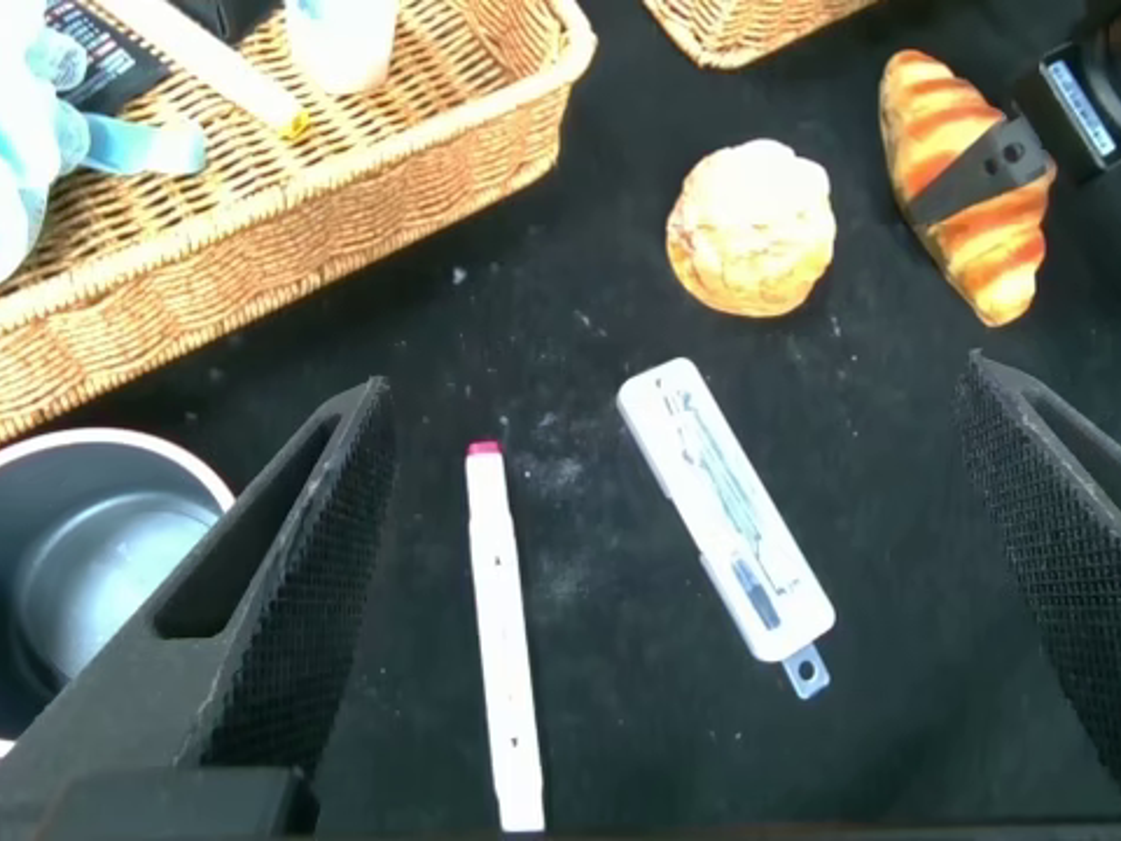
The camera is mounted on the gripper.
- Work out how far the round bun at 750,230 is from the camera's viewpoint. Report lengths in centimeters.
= 31.3
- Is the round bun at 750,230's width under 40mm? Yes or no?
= no
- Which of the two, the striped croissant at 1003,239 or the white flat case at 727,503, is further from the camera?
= striped croissant
